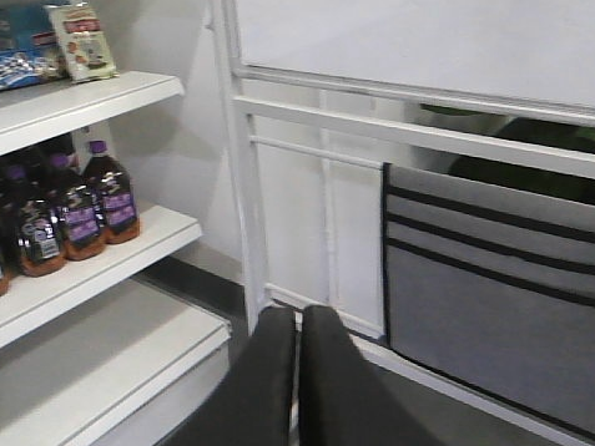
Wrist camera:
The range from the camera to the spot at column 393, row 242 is 80.0 cm.
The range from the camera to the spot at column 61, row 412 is 118.4 cm.
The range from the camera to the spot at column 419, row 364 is 86.5 cm.
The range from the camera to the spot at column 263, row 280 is 104.1 cm.
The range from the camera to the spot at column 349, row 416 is 7.9 cm.
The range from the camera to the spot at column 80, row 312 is 147.0 cm.
